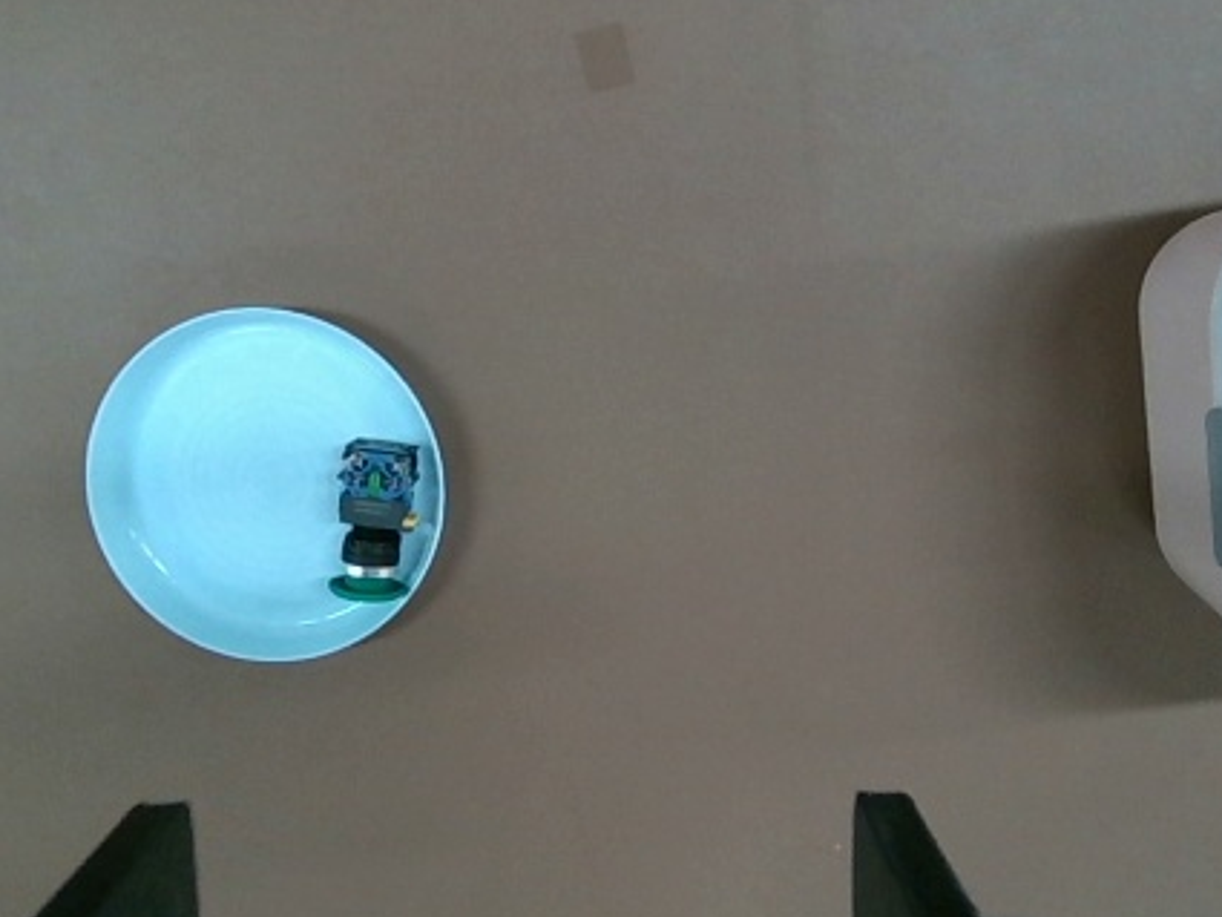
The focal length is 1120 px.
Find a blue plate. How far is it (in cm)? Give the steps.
Location: (225, 426)
Endpoints: (265, 309), (265, 659)
Apparent size = 659 - 309 = 350 px
Physical size ~ 18.1 cm
Distance from the camera = focal length * physical size / apparent size = 1120 * 18.1 / 350 = 57.9 cm
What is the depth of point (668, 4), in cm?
54.0
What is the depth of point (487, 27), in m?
0.545
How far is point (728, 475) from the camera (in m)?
0.573
